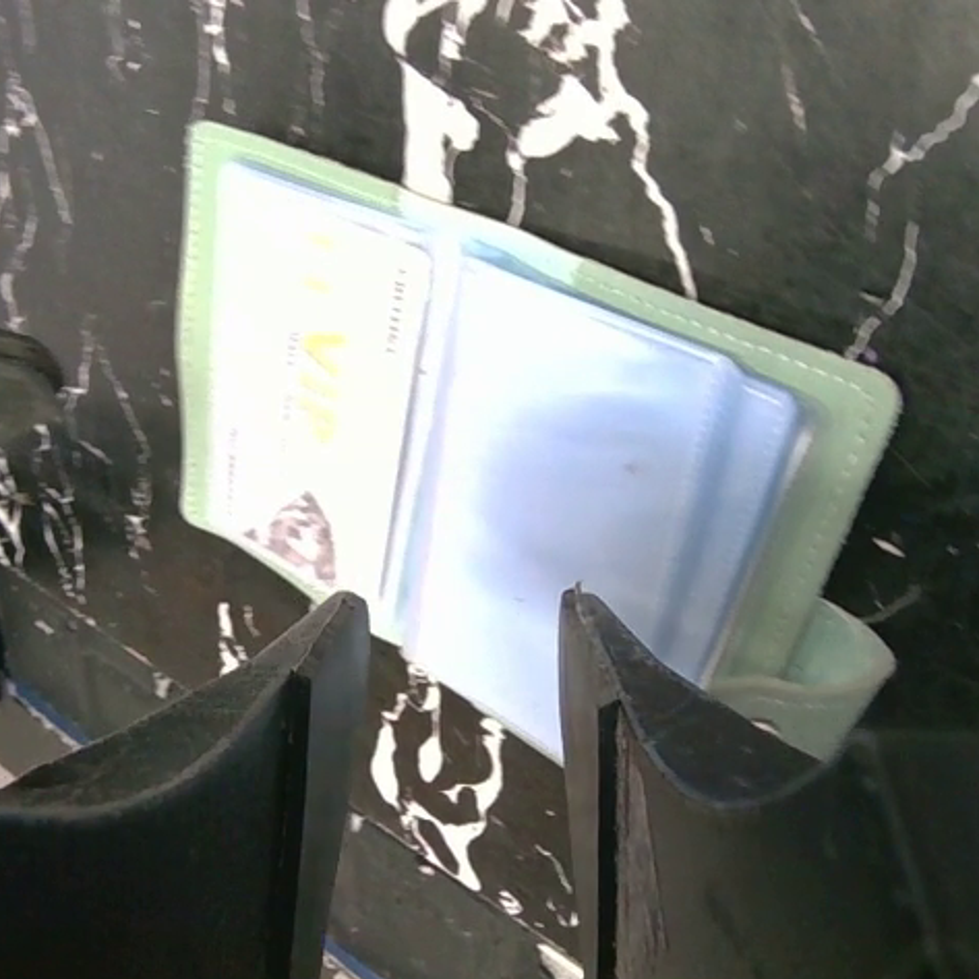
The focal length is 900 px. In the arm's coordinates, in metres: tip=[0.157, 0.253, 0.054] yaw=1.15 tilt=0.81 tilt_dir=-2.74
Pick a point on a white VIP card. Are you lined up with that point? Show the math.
White VIP card: at (323, 274)
Going straight down, the gripper lands at: (557, 554)
Error right in the picture ≈ -0.059 m
Error up in the picture ≈ 0.049 m
Picture right, in the arm's axes = (cos(yaw), sin(yaw)) = (cos(1.15), sin(1.15)) = (0.408, 0.913)
Picture up, in the arm's axes = (-sin(yaw), cos(yaw)) = (-0.913, 0.408)
Move = error right × picture right + error up × picture up = -0.059 × (0.408, 0.913) + 0.049 × (-0.913, 0.408) = (-0.069, -0.034) m
Target = tip + move = (0.157, 0.253) + (-0.069, -0.034) = (0.088, 0.219) m
Length of the move = √((-0.069)² + (-0.034)²) = 0.077 m
Lined up (within 0.02 m)? 0.077 ≥ 0.02, so no
